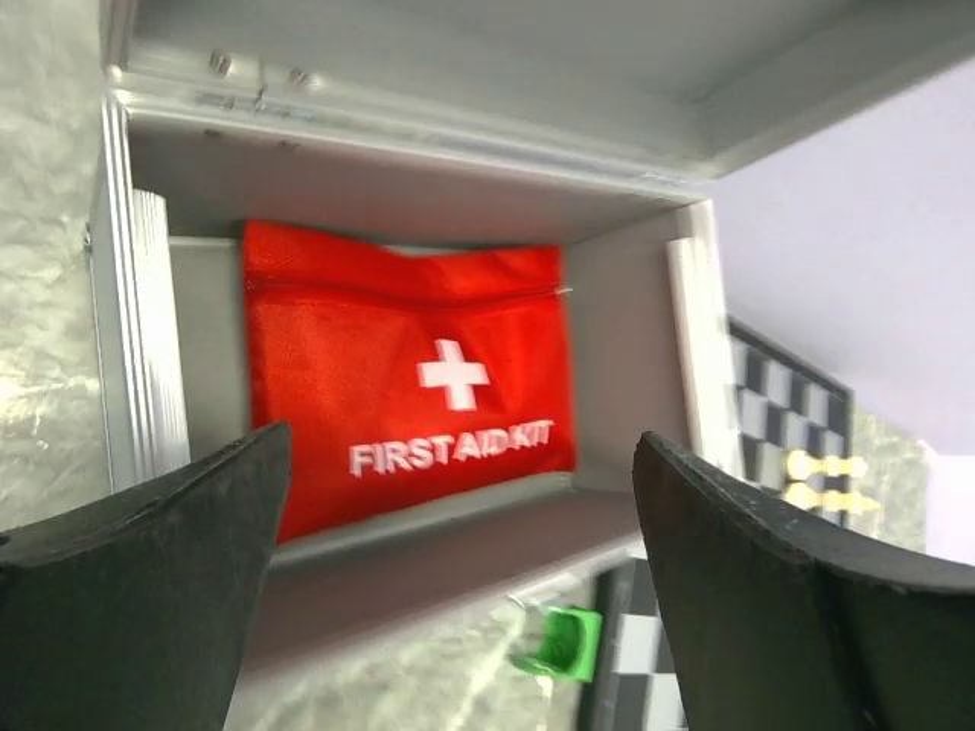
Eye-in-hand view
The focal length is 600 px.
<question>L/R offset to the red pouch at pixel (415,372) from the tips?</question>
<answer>left by 0.029 m</answer>
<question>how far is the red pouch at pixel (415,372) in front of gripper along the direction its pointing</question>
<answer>~0.097 m</answer>
